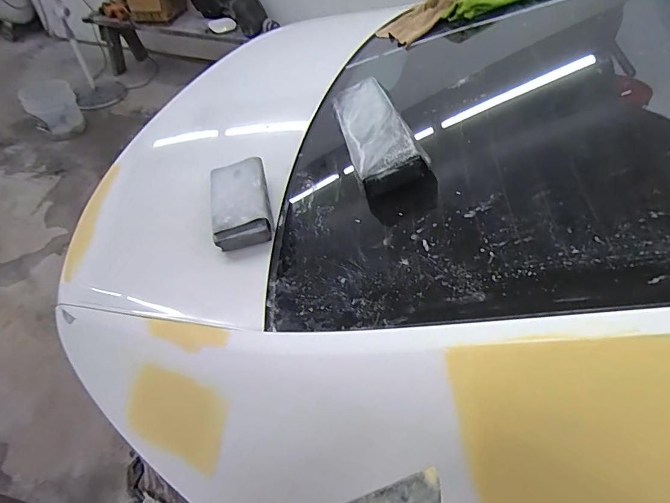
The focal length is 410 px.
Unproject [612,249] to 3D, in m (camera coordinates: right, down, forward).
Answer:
(0.233, -0.002, 0.340)

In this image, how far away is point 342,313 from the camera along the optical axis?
0.42 meters

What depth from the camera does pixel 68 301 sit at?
0.55 meters

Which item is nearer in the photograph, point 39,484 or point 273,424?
point 273,424

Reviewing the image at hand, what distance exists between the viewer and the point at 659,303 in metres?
0.30

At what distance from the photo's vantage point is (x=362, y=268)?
0.44 meters

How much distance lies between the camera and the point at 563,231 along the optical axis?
1.209 ft

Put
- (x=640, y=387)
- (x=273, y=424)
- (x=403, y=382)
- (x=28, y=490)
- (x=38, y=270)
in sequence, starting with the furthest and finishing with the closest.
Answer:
(x=38, y=270), (x=28, y=490), (x=273, y=424), (x=403, y=382), (x=640, y=387)

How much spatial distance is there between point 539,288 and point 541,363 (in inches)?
2.50

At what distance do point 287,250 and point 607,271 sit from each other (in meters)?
0.34

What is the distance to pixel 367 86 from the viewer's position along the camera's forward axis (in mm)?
650

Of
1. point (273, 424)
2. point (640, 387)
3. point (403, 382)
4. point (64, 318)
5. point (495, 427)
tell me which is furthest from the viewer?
point (64, 318)

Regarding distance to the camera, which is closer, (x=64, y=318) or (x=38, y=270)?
(x=64, y=318)

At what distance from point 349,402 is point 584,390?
0.21 m

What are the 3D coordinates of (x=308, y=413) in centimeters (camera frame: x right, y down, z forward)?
(-2.8, 17.2, 43.3)

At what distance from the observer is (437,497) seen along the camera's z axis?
0.26 meters

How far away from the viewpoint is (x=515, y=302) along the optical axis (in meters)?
0.35

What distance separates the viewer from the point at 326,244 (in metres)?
0.49

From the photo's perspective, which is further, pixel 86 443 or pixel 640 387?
pixel 86 443

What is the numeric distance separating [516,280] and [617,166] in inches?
6.16

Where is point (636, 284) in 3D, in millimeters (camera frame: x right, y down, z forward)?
(235, 26, 316)

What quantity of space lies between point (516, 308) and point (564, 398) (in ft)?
0.25

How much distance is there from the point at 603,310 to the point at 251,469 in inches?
15.19
